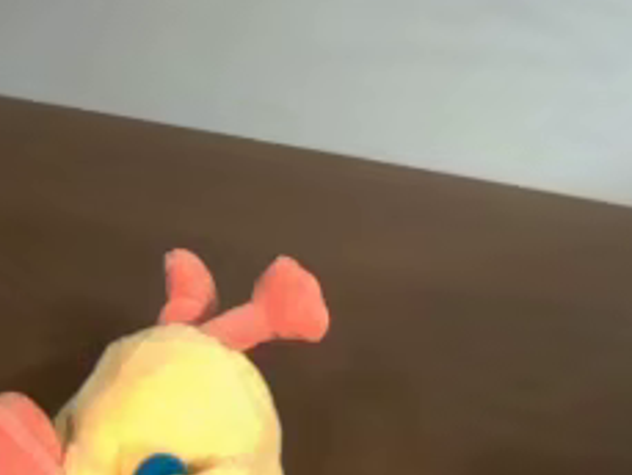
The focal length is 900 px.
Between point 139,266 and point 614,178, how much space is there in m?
0.347

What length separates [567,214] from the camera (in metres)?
0.605

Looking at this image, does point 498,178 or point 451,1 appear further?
point 498,178

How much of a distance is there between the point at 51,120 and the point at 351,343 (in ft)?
0.948

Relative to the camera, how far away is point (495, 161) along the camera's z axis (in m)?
0.628

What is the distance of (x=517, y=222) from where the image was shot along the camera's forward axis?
1.909 feet

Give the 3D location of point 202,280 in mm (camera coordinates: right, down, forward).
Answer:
(-49, 18, 378)

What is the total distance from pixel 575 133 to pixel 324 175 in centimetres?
17.3

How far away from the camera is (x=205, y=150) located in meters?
0.594

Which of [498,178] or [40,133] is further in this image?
[498,178]

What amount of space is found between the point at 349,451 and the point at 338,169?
0.910 feet

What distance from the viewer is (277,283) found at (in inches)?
15.53

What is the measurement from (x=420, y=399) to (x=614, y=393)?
100mm

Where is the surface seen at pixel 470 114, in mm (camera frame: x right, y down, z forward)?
(102, -81, 615)

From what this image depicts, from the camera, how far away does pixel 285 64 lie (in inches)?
23.82

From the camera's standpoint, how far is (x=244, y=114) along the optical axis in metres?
0.622

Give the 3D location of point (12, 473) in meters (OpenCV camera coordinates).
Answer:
(-0.089, 0.069, 0.253)

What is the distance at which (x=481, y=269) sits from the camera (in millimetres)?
517

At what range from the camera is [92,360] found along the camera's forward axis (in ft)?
1.242

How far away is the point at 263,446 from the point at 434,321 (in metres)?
0.187
